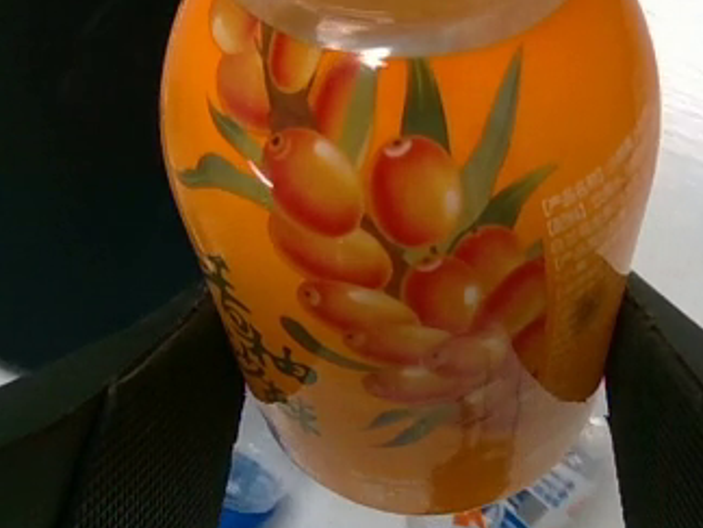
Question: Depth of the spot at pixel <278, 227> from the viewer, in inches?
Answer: 4

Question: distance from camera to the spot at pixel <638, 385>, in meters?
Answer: 0.11

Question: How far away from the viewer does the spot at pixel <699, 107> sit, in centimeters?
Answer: 44

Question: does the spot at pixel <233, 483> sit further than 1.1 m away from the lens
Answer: no

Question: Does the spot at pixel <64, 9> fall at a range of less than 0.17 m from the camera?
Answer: no

